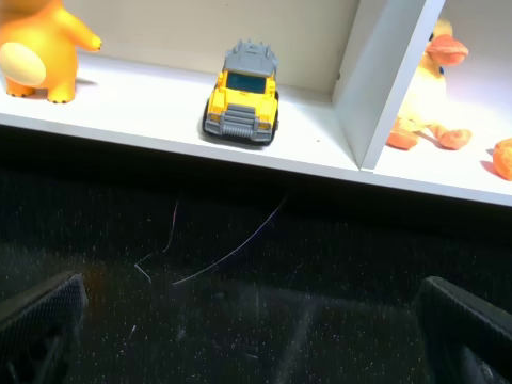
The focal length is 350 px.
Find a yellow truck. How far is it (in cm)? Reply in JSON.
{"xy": [241, 92], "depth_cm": 27.6}
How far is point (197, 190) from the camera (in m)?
0.401
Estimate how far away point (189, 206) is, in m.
0.375
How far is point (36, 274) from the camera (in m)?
0.276
